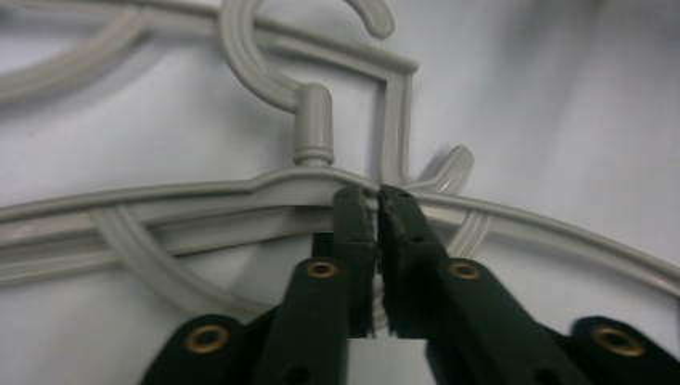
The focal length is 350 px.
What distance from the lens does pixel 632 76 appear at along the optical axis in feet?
0.597

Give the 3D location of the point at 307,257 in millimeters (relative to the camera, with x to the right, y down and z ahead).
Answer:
(-10, 19, 100)

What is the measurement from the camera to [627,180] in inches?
6.17

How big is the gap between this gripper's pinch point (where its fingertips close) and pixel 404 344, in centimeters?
4.5

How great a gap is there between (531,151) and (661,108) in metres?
0.086

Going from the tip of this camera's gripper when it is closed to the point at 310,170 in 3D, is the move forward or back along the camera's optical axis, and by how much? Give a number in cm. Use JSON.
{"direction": "back", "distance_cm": 2.1}

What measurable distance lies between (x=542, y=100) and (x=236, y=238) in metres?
0.154

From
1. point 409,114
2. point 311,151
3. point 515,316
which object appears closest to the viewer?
point 515,316

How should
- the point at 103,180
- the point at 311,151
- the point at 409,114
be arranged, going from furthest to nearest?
the point at 409,114 → the point at 103,180 → the point at 311,151

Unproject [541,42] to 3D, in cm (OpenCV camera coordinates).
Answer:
(10.5, -7.8, 18.0)

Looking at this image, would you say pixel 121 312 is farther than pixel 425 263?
Yes

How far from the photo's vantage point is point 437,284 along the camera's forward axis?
0.068 meters

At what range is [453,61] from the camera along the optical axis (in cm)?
16.5

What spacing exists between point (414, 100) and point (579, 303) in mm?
104

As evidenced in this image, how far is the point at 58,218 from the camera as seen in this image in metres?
0.104

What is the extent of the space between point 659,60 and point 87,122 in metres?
0.278

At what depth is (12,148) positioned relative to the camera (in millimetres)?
116

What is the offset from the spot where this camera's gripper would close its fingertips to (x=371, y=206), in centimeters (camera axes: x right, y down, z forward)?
(0.0, -0.3, -0.8)

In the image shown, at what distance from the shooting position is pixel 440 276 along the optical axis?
6.8cm

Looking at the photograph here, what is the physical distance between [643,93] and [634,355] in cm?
18.3

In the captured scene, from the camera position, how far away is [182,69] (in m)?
0.138

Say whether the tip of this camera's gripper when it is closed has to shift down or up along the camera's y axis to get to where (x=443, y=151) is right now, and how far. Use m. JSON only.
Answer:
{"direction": "up", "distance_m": 0.025}

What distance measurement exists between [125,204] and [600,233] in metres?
0.178

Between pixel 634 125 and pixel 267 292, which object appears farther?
pixel 634 125

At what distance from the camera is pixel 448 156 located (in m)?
0.137

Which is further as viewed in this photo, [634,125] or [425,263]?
[634,125]

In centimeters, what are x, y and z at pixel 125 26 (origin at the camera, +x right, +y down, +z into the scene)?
(-8.3, -6.4, 13.3)
